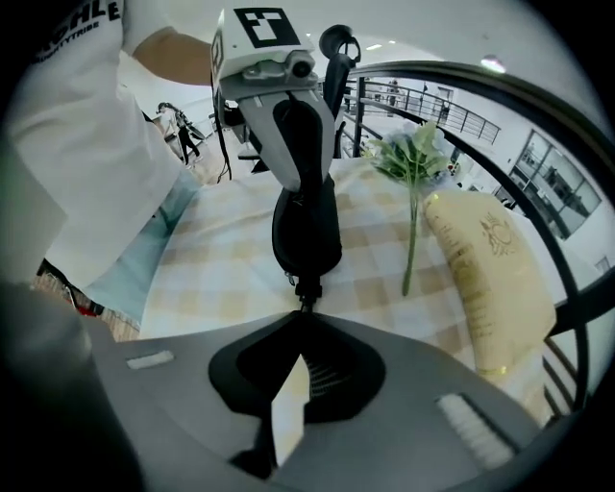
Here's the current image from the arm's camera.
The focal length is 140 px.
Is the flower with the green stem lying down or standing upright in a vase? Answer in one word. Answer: Lying
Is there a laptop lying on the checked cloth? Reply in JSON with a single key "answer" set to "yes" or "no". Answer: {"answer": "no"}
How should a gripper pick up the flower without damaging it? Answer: Grip it gently by the green stem and keep clear of the petals and leaves.
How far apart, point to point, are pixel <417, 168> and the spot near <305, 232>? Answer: 8.7 inches.
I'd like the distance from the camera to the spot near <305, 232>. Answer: 5.0 inches.
